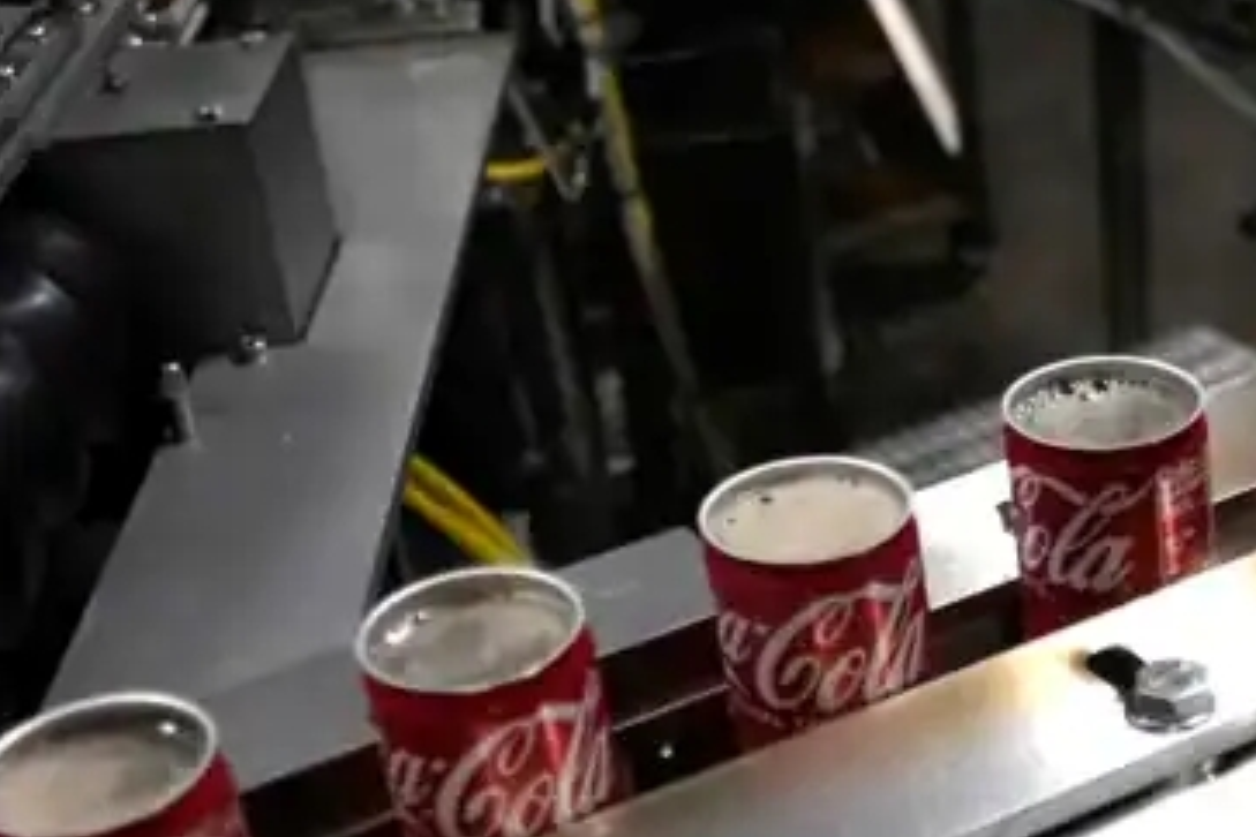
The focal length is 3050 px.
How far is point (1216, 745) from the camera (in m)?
0.795
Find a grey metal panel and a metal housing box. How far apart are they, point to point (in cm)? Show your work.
Grey metal panel: pixel (306, 406), depth ~ 118.9 cm
Metal housing box: pixel (202, 191), depth ~ 119.8 cm
Offset in the image plane ~ 9.5 cm
Depth offset = 119.8 - 118.9 = 0.9 cm
Total distance = sqrt(offset in the image plane**2 + depth offset**2) = sqrt(9.5**2 + 0.9**2) = 9.5 cm
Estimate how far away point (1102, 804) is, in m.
0.787
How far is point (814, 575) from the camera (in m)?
0.807
